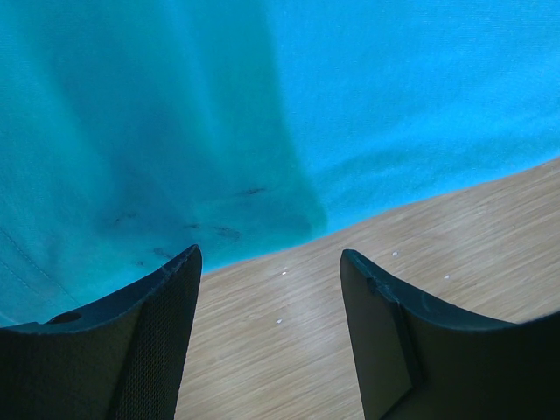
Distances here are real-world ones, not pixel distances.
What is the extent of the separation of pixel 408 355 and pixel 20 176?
0.445 feet

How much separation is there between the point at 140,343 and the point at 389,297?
0.208 ft

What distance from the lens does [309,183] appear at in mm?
159

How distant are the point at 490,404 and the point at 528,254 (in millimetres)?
261

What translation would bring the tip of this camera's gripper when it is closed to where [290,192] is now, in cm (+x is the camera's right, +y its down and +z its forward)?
(0.8, -2.7, 1.0)

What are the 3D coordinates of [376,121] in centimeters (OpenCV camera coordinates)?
(4.3, -4.1, 15.4)

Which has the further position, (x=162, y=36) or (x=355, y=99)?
(x=355, y=99)

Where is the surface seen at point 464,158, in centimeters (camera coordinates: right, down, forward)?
(9.3, -2.7, 17.3)

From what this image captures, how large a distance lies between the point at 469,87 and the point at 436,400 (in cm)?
14.4

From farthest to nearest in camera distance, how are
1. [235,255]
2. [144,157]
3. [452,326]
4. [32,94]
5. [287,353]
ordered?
1. [287,353]
2. [235,255]
3. [144,157]
4. [32,94]
5. [452,326]

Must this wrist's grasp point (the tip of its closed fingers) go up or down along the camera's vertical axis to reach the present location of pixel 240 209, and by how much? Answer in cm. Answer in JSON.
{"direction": "up", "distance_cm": 1.9}

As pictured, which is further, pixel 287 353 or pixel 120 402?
pixel 287 353

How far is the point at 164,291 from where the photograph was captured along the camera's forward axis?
0.322ft

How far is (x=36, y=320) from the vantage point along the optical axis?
148 mm

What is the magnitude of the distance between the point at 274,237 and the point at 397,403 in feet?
0.33

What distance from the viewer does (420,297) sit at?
9.1 cm

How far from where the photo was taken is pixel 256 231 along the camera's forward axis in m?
0.17

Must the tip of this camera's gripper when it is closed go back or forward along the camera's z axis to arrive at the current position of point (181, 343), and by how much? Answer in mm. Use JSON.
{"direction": "back", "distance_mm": 33}

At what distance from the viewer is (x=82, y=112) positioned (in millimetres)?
116

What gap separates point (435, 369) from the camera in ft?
0.21

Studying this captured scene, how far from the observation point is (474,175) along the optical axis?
0.581 ft

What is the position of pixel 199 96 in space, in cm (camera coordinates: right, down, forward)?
(-3.0, -4.2, 12.6)

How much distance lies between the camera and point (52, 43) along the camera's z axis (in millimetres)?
105

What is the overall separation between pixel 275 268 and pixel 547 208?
201mm

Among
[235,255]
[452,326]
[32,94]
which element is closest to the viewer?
[452,326]

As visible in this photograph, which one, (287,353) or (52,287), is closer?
(52,287)

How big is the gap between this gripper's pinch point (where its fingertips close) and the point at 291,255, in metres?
0.04
